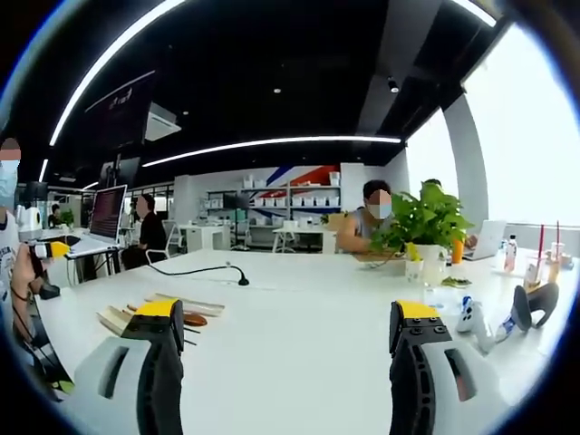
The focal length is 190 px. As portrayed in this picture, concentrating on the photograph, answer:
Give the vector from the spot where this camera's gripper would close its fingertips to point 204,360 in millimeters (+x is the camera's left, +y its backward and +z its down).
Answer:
(145, -94, 176)

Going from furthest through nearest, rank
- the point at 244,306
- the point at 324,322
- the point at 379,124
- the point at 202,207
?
the point at 202,207, the point at 379,124, the point at 244,306, the point at 324,322

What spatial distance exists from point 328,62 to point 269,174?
395.2 cm

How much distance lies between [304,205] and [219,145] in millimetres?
2660

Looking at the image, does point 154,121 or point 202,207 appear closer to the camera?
point 154,121

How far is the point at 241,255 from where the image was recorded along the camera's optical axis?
3.641ft

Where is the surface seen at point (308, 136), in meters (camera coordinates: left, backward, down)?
(-0.423, -3.571, -1.617)

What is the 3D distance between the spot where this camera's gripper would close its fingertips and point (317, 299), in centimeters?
41.2

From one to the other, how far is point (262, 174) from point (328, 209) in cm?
217.6

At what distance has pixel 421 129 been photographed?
105.43 inches

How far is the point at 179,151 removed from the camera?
3.941 metres

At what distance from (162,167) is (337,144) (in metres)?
5.373

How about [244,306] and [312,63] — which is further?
[312,63]

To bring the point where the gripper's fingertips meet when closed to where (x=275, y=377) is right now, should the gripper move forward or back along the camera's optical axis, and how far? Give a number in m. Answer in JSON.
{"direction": "forward", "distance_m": 0.075}

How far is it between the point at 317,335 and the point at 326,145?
4974 mm

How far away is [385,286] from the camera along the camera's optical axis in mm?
541

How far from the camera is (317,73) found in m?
1.963

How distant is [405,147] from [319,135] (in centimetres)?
200.6

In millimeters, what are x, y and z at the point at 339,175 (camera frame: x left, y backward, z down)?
(-1455, -5131, -1172)

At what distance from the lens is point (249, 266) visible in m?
0.850

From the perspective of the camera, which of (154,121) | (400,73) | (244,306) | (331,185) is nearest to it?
(244,306)

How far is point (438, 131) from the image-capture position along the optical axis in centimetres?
217.0

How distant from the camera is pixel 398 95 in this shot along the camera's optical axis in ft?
6.990

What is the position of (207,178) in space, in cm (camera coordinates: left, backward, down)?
(251.4, -561.1, -121.1)

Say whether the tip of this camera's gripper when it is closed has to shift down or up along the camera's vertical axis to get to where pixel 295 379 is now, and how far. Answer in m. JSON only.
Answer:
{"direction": "down", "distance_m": 0.176}

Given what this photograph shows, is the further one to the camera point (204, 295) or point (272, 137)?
point (272, 137)

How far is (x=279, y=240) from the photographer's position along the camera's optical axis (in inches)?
150.78
